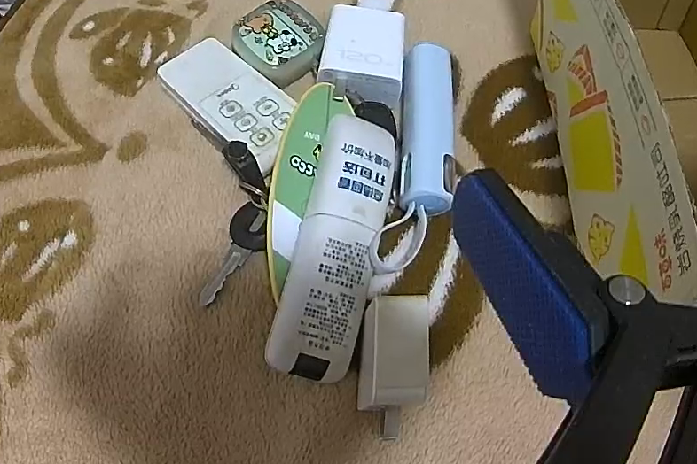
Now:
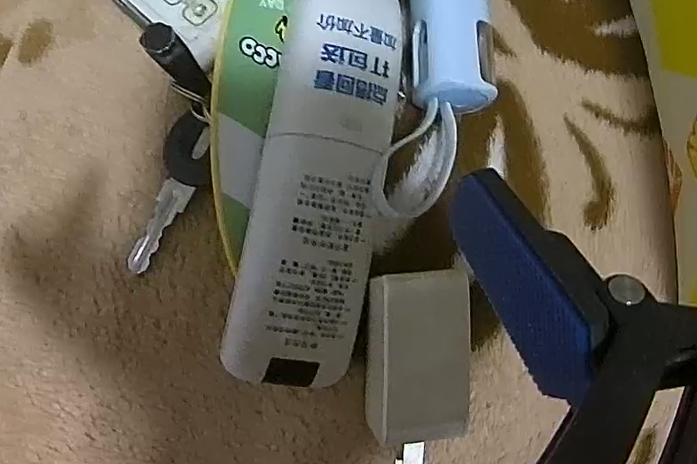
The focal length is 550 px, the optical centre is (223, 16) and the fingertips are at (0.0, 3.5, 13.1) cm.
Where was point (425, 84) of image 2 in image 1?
[407, 193]
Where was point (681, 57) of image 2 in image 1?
[585, 177]
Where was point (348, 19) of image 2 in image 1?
[362, 148]
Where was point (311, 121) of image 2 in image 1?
[335, 207]
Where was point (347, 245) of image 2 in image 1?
[352, 285]
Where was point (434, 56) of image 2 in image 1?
[415, 175]
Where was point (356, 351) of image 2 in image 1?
[353, 360]
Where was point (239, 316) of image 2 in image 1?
[280, 324]
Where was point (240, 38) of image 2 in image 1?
[291, 156]
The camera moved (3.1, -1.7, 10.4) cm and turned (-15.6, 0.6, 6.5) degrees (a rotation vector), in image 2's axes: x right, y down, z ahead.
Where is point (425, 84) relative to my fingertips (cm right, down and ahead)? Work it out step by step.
Match in image 1: (407, 193)
Lens distortion: too large to triangulate
Depth by eye ≈ 17.7 cm
Right of the camera ≈ 6.9 cm
Down from the camera ≈ 2.3 cm
From the fingertips = (right, down, depth) - fingertips = (6.9, 2.3, 17.7) - (0.0, 3.5, 13.1) = (6.9, -1.2, 4.6) cm
Would closing now pinch that exact spot? no
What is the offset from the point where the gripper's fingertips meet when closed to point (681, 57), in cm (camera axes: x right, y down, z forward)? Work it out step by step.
Match in image 1: (585, 177)
Lens distortion: too large to triangulate
Depth by eye ≈ 14.1 cm
Right of the camera ≈ 16.0 cm
Down from the camera ≈ 1.4 cm
From the fingertips = (right, down, depth) - fingertips = (16.0, 1.4, 14.1) - (0.0, 3.5, 13.1) = (16.0, -2.1, 1.0) cm
Would closing now pinch that exact spot? no
